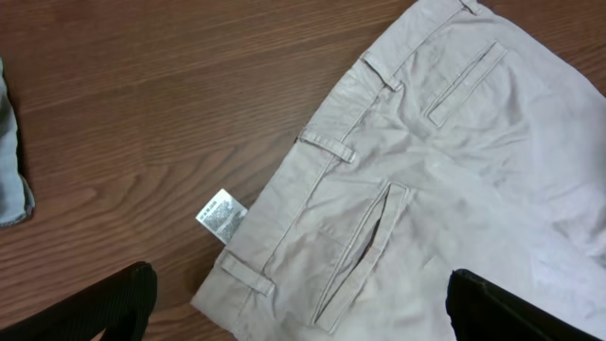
> What lateral offset do the fingertips have to make up to be aligned with the shorts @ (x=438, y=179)?
A) left 13.2 cm
B) right 13.2 cm
B) right 13.2 cm
> What distance is the white label from the camera at?
A) 13.0 cm
B) 5.9 cm
C) 28.4 cm
C) 28.4 cm
> Left or right of the gripper: the white label?
A) left
B) right
A) left
> If the gripper moves 46 cm in the direction it points, is it still short of the shorts, or not?
A) No
B) Yes
A) No
